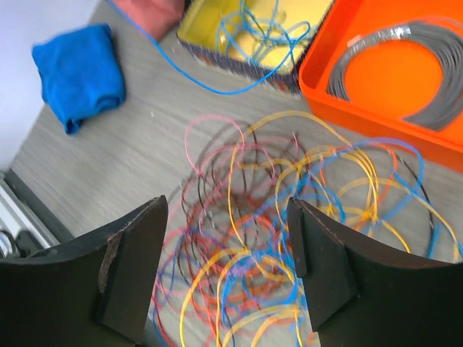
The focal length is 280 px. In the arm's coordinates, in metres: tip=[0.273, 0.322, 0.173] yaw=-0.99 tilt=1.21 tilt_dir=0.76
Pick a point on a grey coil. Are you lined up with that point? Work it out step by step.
Grey coil: pixel (443, 41)
Going straight down, the gripper lands at: (296, 231)
Offset right in the image ~ 0.149 m
Offset up in the image ~ 0.165 m
Image right, in the arm's axes = (cos(yaw), sin(yaw)) = (cos(-0.99), sin(-0.99)) = (0.549, -0.836)
Image up, in the arm's axes = (-sin(yaw), cos(yaw)) = (0.836, 0.549)
Move = offset right * image right + offset up * image up = 0.149 * (0.549, -0.836) + 0.165 * (0.836, 0.549) = (0.220, -0.034) m
Target = tip + move = (0.273, 0.322) + (0.220, -0.034) = (0.493, 0.288) m
Length of the move = sqrt(0.220**2 + (-0.034)**2) = 0.223 m
Lined up (within 0.02 m)? 0.223 >= 0.02, so no
